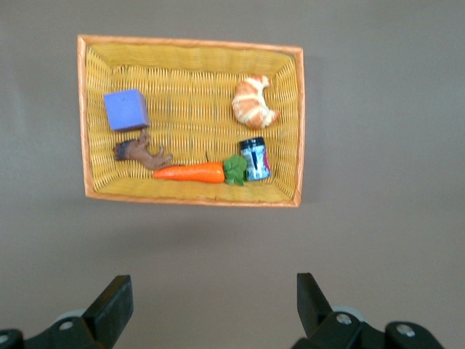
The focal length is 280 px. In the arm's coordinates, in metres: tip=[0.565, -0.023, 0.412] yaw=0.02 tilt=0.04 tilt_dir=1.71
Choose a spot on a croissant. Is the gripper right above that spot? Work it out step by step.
Croissant: at (251, 109)
Where the gripper would land: (227, 191)
Offset right in the picture ~ 0.046 m
Offset up in the picture ~ 0.152 m
Picture right, in the arm's axes = (cos(yaw), sin(yaw)) = (cos(0.02), sin(0.02)) = (1.000, 0.020)
Picture up, in the arm's axes = (-sin(yaw), cos(yaw)) = (-0.020, 1.000)
Move = offset right * picture right + offset up * picture up = 0.046 * (1.000, 0.020) + 0.152 * (-0.020, 1.000) = (0.043, 0.153) m
New position = tip + move = (0.565, -0.023) + (0.043, 0.153) = (0.608, 0.130) m
Distance to move = sqrt(0.043**2 + 0.153**2) = 0.159 m
Lined up (within 0.02 m)? 0.159 >= 0.02, so no
